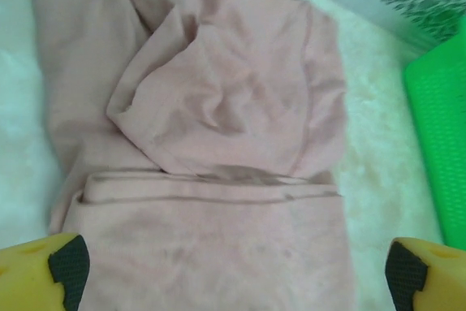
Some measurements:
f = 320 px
Which way the green basket at [451, 83] moves to reach the pink cloth at [189, 73], left or right in the image: left.
Pushing the pink cloth at [189, 73] to the green basket at [451, 83] moves it, in depth from the camera, farther
Gripper direction (vertical, image) to get away from the pink cloth at [189, 73]: down.
